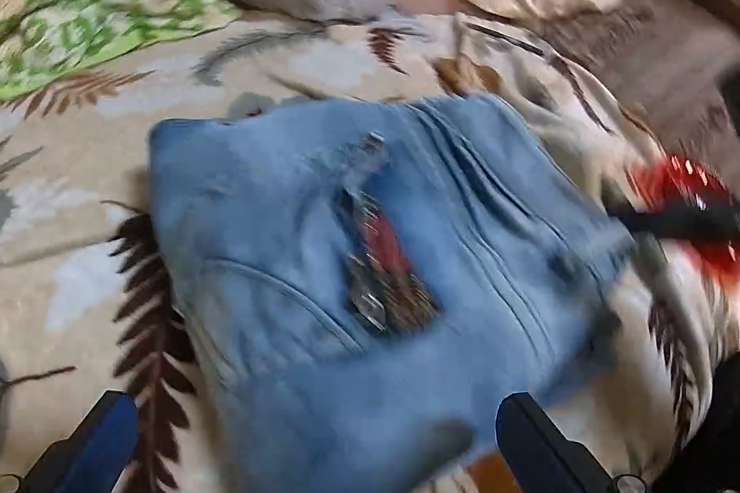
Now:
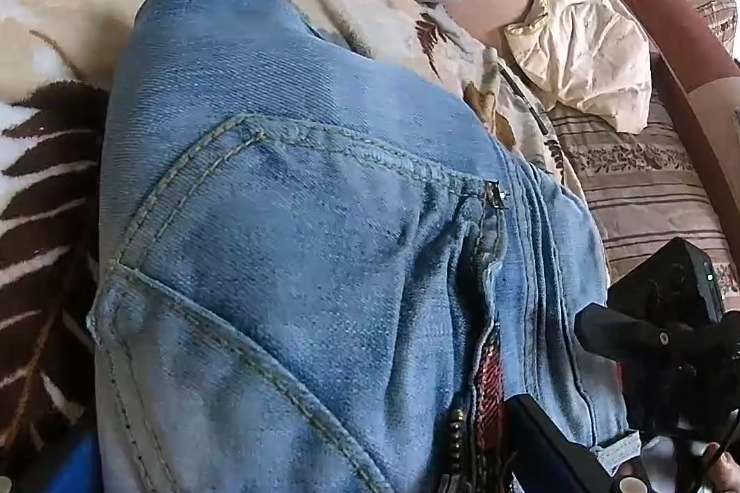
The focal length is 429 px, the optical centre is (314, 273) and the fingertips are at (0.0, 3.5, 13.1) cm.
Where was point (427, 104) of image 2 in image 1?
[310, 118]
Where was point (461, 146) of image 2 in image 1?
[340, 127]
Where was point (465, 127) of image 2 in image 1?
[342, 116]
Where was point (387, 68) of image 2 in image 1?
[278, 115]
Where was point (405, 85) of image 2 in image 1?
[293, 118]
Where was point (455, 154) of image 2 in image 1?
[335, 134]
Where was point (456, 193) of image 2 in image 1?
[334, 154]
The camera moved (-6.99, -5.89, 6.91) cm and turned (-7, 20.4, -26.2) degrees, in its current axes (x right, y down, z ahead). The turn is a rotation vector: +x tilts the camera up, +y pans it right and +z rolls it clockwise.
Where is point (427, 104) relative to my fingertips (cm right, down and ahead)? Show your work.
In image 1: (310, 118)
Lens distortion: significant, but it mostly cancels in the depth
Corrected for the turn = (310, 118) rotated by (7, -20.4, 26.2) degrees = (242, 29)
Parallax in x = 242 - 427 = -185 px
Pixels from centre = 242 - 314 = -72 px
Depth = (focal length × move right - pixels from centre × move ahead) / parallax = (429 × (-6.99) - (-72) × 6.91) / (-185) = (-2998.71 - (-497.52)) / (-185) = -2501.19 / (-185) = 13.5 cm
Right of the camera ≈ 3.9 cm
Down from the camera ≈ -5.8 cm
Offset = (right, down, depth) - fingertips = (3.9, -5.8, 13.5) - (0.0, 3.5, 13.1) = (3.9, -9.3, 0.4) cm
Would closing now pinch that exact spot? no
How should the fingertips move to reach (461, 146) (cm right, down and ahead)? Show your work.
In image 1: (340, 127)
Lens distortion: small
Corrected for the turn = (340, 127) rotated by (7, -20.4, 26.2) degrees = (267, 57)
Parallax in x = 267 - 461 = -194 px
Pixels from centre = 267 - 314 = -47 px
Depth = (focal length × move right - pixels from centre × move ahead) / parallax = (429 × (-6.99) - (-47) × 6.91) / (-194) = (-2998.71 - (-324.77)) / (-194) = -2673.94 / (-194) = 13.8 cm
Right of the camera ≈ 5.1 cm
Down from the camera ≈ -4.4 cm
Offset = (right, down, depth) - fingertips = (5.1, -4.4, 13.8) - (0.0, 3.5, 13.1) = (5.1, -7.9, 0.7) cm
Would closing now pinch that exact spot? no
